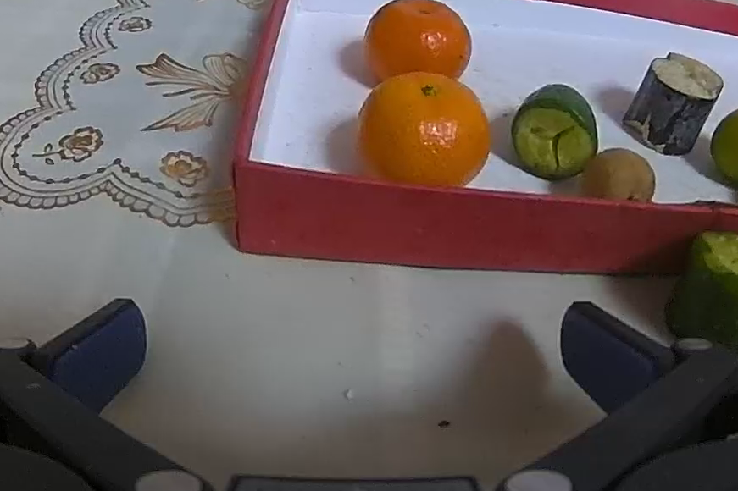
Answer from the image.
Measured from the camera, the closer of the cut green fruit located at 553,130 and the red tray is the cut green fruit.
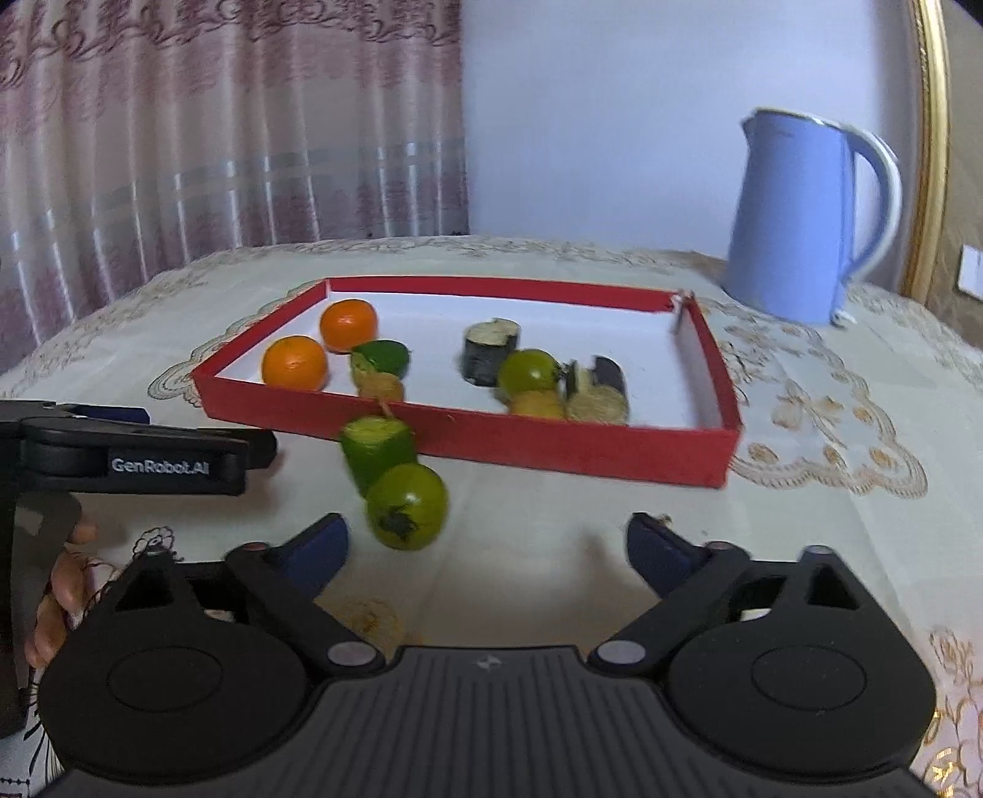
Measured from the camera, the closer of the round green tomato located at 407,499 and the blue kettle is the round green tomato.
